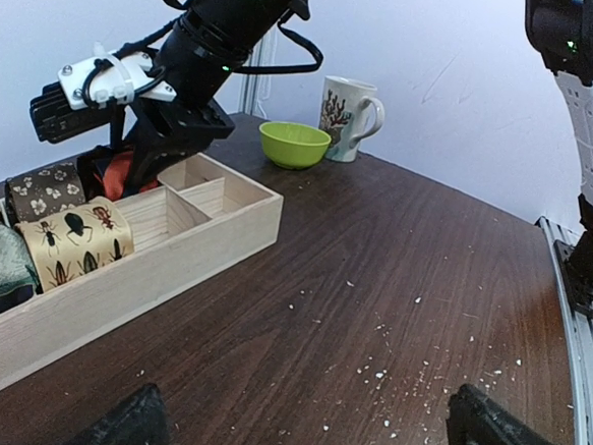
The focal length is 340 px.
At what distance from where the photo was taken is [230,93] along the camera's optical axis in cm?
77.7

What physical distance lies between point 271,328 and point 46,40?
501 mm

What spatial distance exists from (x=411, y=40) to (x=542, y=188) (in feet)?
1.303

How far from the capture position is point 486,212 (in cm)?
53.2

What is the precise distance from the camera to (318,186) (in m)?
0.487

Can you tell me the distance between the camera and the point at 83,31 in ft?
1.337

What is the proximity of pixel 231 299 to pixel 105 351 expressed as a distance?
0.359 feet

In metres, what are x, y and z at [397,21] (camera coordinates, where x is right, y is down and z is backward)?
(0.202, -0.410, -0.598)

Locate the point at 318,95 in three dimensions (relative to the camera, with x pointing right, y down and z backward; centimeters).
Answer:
(5.0, -29.2, -75.0)

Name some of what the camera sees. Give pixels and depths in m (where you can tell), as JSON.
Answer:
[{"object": "white mug", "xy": [349, 117], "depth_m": 0.547}, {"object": "orange tie", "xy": [123, 175]}]

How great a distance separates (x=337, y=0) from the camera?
2.110 feet

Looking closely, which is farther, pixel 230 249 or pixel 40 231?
pixel 230 249

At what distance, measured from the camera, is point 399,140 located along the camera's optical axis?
686 millimetres

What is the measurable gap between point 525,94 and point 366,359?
22.94 inches

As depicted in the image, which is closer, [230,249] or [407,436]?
[407,436]

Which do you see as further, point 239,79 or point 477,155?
point 239,79

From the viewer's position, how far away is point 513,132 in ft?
1.824

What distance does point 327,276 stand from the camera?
12.58 inches
